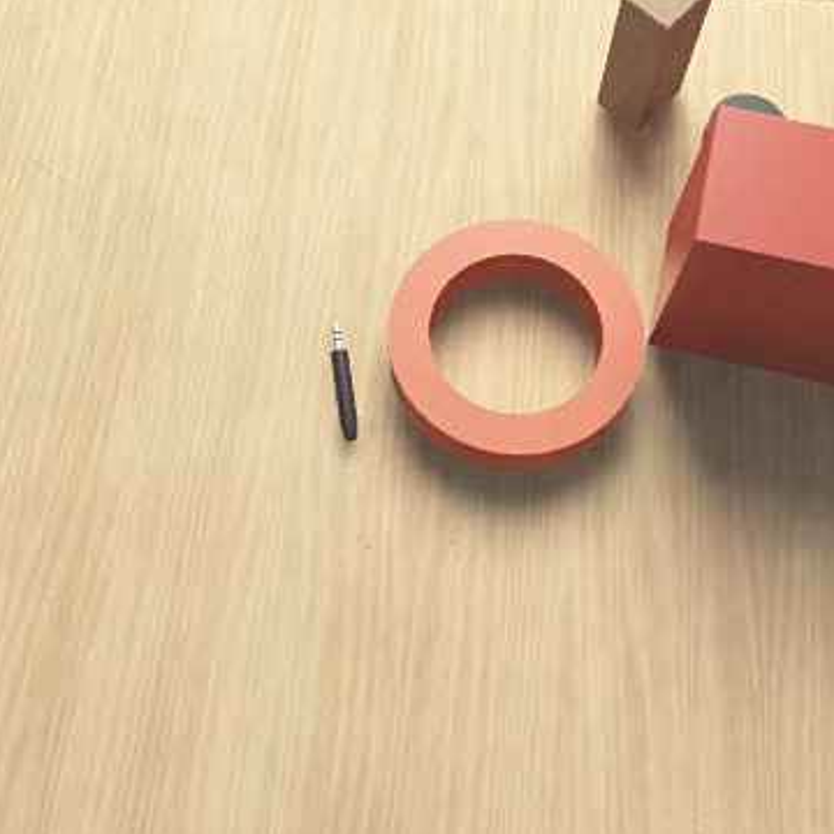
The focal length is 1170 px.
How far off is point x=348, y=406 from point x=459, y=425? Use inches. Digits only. 2.1
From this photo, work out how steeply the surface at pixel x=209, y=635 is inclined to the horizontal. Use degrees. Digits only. 0
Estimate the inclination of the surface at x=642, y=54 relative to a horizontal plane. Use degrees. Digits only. 90
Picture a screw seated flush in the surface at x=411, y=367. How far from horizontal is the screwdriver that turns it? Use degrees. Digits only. 89
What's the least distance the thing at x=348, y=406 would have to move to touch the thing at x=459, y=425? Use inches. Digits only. 0.7
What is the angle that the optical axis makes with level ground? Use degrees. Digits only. 70
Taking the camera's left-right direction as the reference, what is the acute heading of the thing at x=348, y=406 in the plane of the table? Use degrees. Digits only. 81
